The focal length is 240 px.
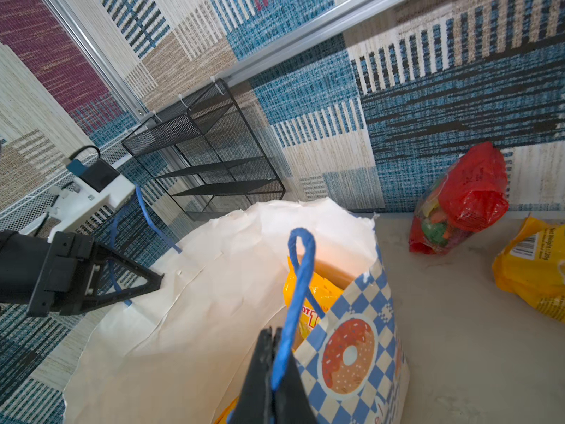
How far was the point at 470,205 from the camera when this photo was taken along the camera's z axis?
1.130 ft

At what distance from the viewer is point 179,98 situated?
1.865 ft

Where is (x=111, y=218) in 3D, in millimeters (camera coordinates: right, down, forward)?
(-504, 19, 676)

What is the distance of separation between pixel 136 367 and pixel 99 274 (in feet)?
0.338

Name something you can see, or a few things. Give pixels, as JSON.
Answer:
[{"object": "blue cord handle", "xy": [298, 290]}, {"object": "yellow packet", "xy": [556, 275]}]

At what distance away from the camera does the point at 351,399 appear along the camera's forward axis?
0.162 m

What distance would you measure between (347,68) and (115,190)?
404 millimetres

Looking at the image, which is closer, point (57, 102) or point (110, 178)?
point (110, 178)

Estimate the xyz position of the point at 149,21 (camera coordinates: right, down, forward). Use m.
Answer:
(-0.295, -0.394, 0.508)

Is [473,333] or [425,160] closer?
[473,333]

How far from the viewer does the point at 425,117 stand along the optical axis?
42.6cm

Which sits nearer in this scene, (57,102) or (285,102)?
(285,102)

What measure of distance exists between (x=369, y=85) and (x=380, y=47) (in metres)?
0.056

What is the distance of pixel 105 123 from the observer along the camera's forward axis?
0.668m

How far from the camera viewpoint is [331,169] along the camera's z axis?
1.904 ft

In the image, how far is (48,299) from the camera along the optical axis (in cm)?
18.4

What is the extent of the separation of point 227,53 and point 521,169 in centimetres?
57.1

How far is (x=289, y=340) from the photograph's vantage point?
3.10 inches
